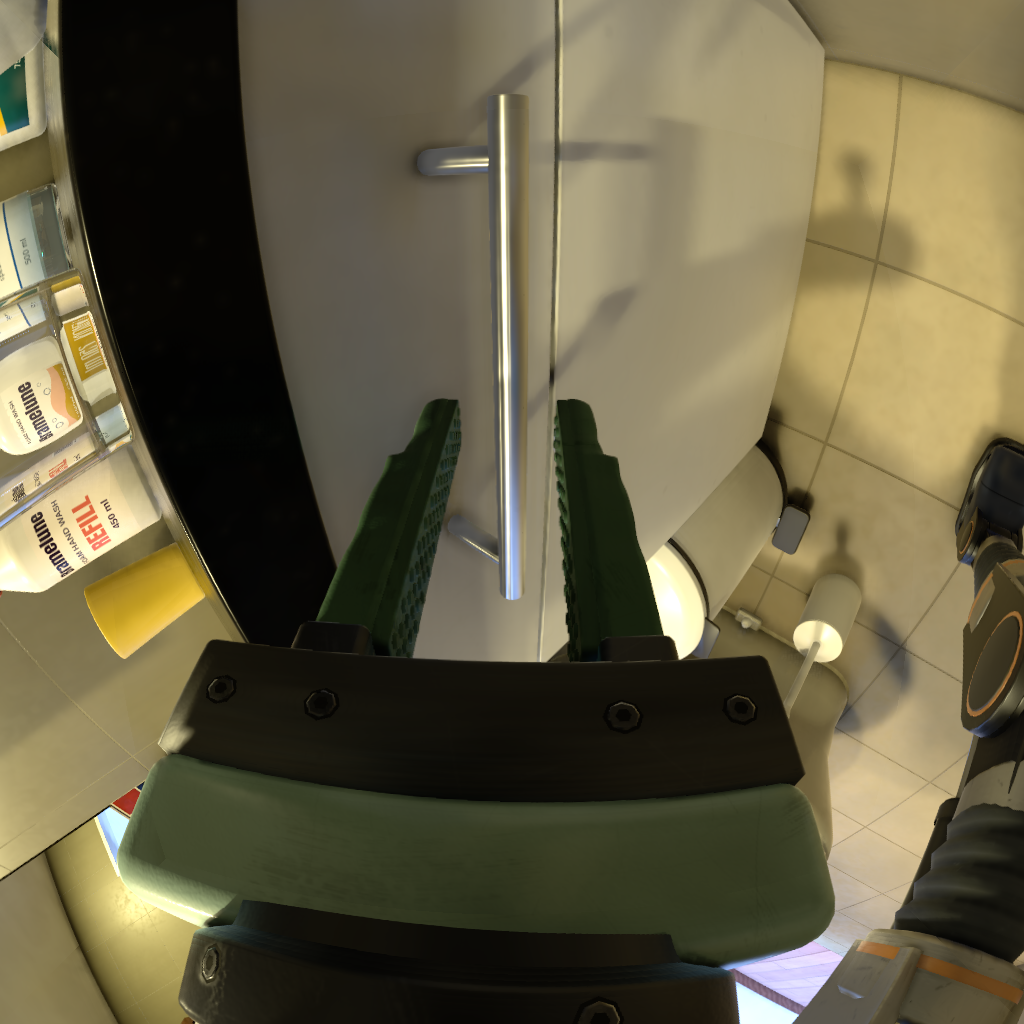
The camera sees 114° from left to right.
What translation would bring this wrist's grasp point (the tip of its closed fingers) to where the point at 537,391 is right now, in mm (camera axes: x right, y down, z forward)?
(14, -30, 84)

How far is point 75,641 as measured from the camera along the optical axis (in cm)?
38.6

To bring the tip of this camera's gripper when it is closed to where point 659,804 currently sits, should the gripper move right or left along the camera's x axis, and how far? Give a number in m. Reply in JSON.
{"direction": "right", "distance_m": 0.017}

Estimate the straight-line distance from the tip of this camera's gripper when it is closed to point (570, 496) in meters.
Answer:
0.06

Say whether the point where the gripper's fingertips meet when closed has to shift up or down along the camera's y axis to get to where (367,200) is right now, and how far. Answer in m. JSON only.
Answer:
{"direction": "up", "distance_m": 0.069}

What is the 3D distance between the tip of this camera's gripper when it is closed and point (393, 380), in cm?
4.9

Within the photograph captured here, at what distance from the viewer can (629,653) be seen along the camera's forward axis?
0.07 meters

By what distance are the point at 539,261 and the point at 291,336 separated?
118mm

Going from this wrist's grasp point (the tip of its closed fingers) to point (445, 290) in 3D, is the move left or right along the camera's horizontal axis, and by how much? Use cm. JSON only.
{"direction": "left", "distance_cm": 2.4}

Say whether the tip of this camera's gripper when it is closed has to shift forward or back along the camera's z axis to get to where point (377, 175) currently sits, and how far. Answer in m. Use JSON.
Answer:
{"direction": "back", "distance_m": 0.031}

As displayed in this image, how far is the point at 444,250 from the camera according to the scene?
0.17 metres

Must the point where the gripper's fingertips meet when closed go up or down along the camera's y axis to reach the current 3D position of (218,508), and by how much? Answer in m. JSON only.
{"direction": "down", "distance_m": 0.029}

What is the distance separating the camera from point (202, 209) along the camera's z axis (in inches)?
3.20

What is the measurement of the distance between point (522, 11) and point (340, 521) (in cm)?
21.8

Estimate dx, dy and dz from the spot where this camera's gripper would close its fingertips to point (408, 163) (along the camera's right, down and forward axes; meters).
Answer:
(-0.033, -0.086, -0.026)

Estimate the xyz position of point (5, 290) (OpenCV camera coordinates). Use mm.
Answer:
(-309, -135, 181)

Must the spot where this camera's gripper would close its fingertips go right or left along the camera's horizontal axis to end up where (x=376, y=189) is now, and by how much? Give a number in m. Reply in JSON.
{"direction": "left", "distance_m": 0.042}

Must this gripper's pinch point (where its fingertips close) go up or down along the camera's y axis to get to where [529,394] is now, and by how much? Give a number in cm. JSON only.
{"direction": "up", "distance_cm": 2.8}

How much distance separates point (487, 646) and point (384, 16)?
0.33m

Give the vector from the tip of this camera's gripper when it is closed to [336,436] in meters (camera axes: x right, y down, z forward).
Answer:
(-0.061, 0.003, 0.007)
